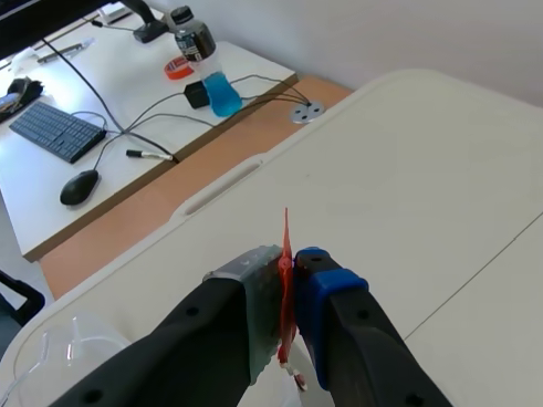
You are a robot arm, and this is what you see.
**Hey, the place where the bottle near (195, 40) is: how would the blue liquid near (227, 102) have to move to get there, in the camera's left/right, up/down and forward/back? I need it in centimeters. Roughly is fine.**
3 to the left, 8 up and 12 back

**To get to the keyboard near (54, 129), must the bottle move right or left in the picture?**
left

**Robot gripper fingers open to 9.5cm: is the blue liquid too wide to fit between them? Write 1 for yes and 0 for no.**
0

